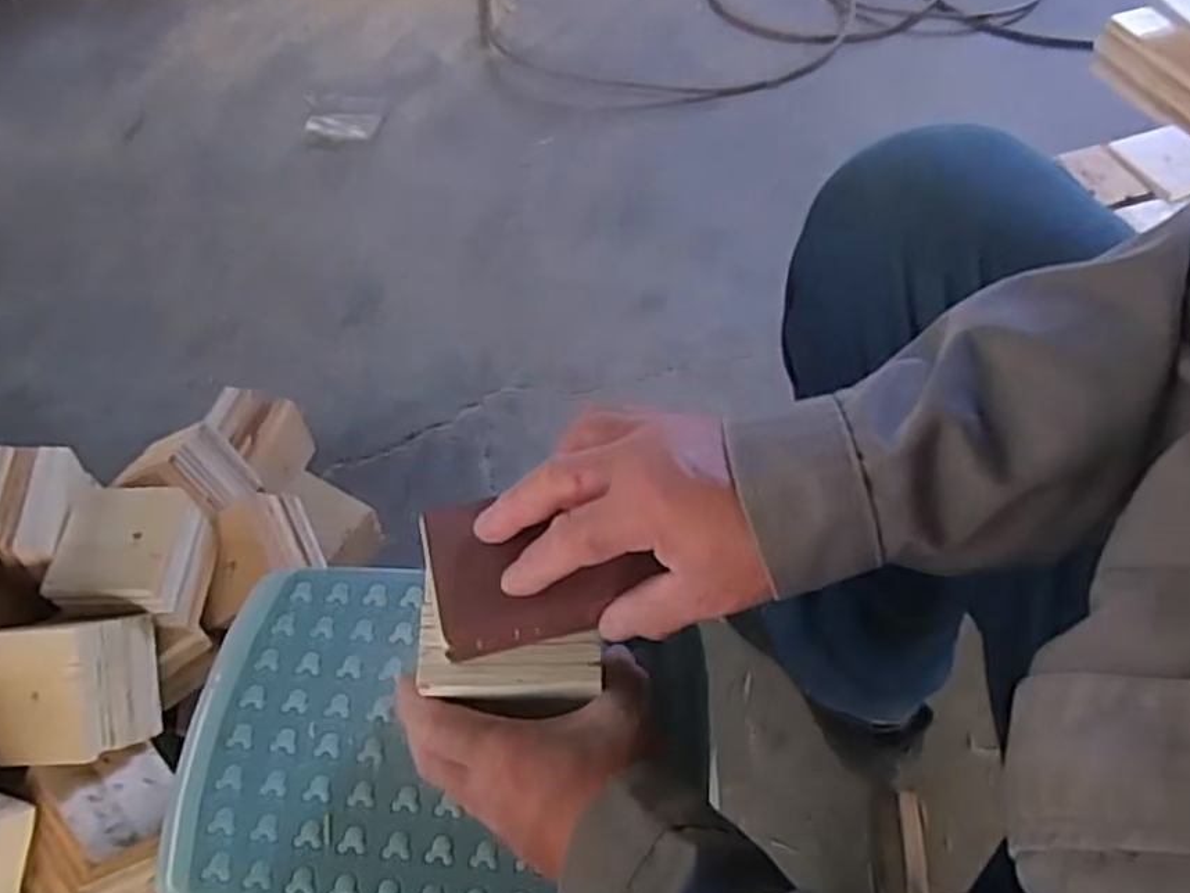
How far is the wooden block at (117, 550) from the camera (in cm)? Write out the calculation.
Edge pixels: (51, 558), (215, 558)
Actual size ≈ 13.0 cm
Size in the image = 215 − 51 = 164 px
Focal length ≈ 860 px
Depth = focal length × actual size / size in the image = 860 × 13.0 / 164 = 68.2 cm
